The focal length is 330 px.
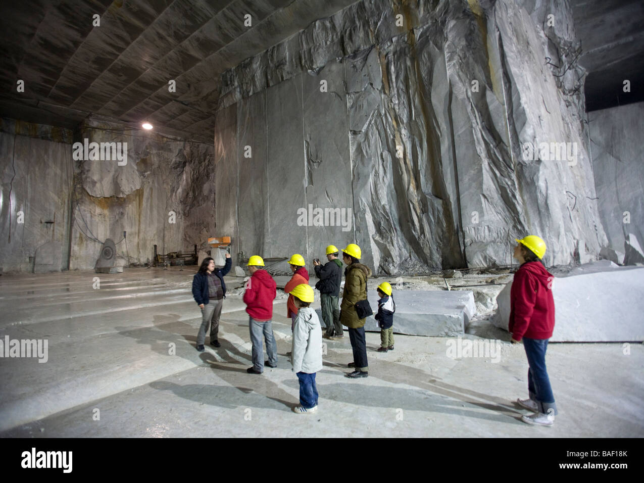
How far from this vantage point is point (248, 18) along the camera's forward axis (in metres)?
10.7

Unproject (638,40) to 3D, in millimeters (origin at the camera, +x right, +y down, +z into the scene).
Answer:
(10322, -6567, 10637)

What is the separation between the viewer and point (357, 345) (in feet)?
10.9

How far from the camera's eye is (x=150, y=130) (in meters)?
19.6

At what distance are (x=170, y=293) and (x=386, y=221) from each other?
607cm

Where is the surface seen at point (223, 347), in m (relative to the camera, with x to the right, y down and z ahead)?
(-1.27, 1.37, 4.25)

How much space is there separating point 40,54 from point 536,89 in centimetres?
1659

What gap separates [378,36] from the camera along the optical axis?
378 inches

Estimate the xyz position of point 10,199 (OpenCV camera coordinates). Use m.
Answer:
(-14.99, -2.01, 15.93)

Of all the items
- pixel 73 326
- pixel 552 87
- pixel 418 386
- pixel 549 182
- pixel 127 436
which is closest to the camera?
pixel 127 436

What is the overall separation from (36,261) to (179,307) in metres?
15.1

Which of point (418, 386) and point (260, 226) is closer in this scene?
point (418, 386)

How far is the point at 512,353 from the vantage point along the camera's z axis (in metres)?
3.79

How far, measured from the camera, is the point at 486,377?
3.16m

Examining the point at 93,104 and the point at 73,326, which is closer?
the point at 73,326

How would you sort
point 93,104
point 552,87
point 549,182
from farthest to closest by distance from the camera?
1. point 93,104
2. point 552,87
3. point 549,182

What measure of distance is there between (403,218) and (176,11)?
9.56 m

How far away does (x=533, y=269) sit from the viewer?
8.04ft

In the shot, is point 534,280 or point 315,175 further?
point 315,175

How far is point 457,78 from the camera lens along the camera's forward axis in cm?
816

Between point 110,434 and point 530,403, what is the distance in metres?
3.06

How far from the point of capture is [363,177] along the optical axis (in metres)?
9.52

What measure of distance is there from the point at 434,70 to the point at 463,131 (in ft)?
6.13
